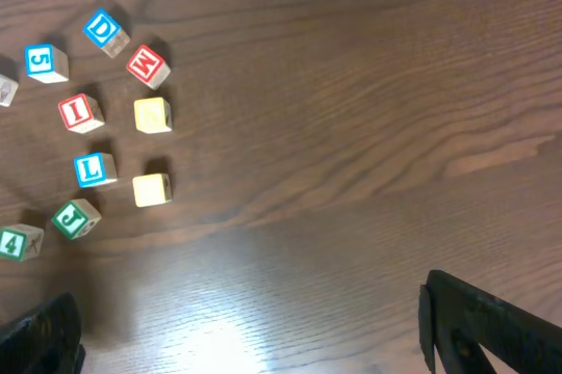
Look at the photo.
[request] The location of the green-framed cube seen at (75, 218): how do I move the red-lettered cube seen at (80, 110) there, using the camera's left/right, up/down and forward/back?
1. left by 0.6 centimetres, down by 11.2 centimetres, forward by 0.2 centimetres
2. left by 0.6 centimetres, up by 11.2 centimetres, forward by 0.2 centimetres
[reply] 1
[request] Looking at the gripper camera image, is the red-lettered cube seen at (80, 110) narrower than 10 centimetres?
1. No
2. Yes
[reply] 2
